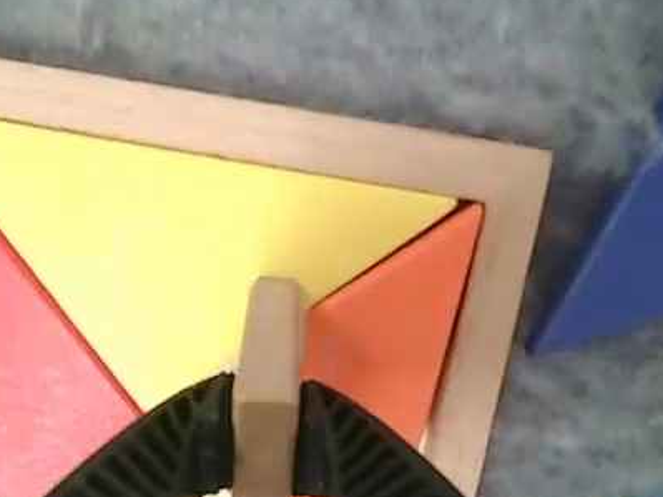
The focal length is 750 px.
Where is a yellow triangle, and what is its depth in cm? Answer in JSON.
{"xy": [150, 241], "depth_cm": 13.7}
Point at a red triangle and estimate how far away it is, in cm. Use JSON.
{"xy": [5, 399], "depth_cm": 14.5}
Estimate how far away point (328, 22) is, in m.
0.137
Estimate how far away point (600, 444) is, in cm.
14.9
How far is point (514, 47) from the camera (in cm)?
13.5
